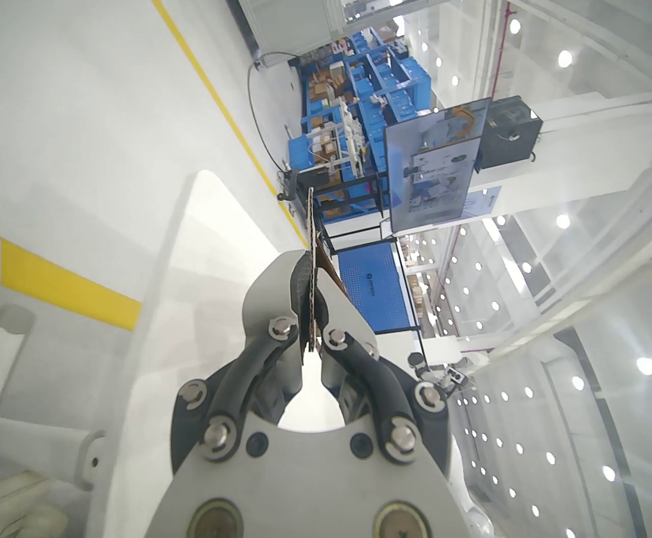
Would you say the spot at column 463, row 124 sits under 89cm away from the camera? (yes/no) No.
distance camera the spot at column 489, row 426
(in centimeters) That's 553.8cm.
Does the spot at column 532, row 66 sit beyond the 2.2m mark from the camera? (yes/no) Yes.
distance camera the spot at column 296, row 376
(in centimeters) Approximately 9.5cm.
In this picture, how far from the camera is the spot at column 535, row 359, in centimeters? 437.0cm from the camera.
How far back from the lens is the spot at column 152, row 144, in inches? The depth is 38.3in.
